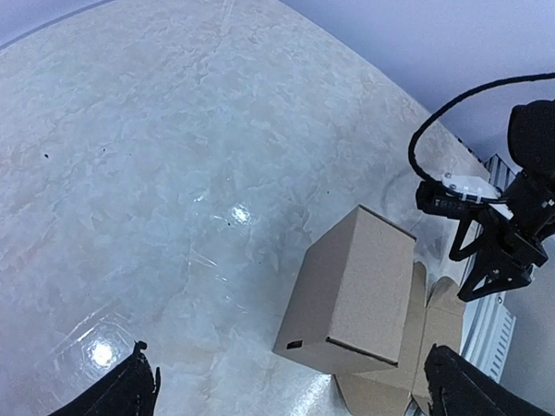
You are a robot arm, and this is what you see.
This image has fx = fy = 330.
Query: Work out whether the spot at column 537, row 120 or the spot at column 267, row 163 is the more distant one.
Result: The spot at column 267, row 163.
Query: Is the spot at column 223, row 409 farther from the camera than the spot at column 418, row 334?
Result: Nope.
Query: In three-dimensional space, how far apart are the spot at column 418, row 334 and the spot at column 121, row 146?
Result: 15.1 inches.
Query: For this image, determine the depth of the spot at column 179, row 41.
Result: 16.8 inches.
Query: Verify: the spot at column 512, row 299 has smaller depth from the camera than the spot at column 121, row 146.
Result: Nope.
